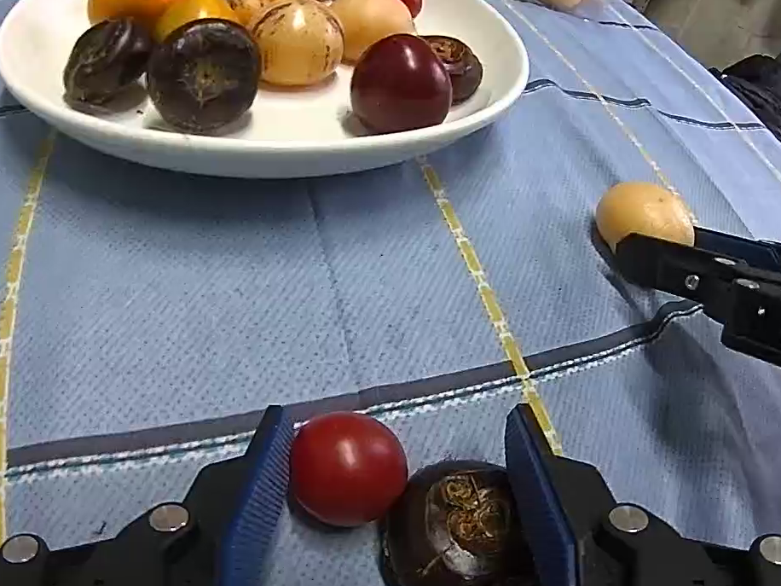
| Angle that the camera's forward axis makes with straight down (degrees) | 39 deg |
